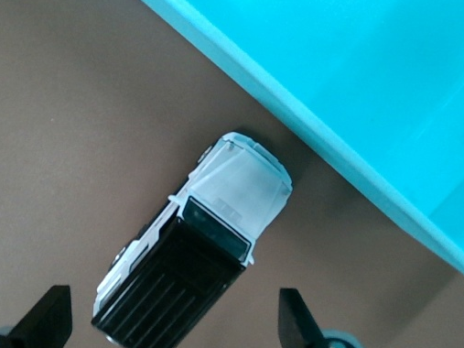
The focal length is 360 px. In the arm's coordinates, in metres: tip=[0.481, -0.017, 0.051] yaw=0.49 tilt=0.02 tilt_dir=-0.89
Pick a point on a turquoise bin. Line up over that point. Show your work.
Turquoise bin: pixel (361, 43)
Where the gripper would land: (179, 287)
Gap right in the picture ≈ 0.105 m
Gap up in the picture ≈ 0.123 m
Picture right, in the arm's axes = (cos(yaw), sin(yaw)) = (cos(0.49), sin(0.49)) = (0.882, 0.471)
Picture up, in the arm's axes = (-sin(yaw), cos(yaw)) = (-0.471, 0.882)
Move = gap right * picture right + gap up * picture up = 0.105 * (0.882, 0.471) + 0.123 * (-0.471, 0.882) = (0.035, 0.158) m
Goal = tip + move = (0.481, -0.017) + (0.035, 0.158) = (0.516, 0.141) m
Length of the move = sqrt(0.035^2 + 0.158^2) = 0.162 m
Lined up to begin with (within 0.02 m)? 0.162 >= 0.02, so no
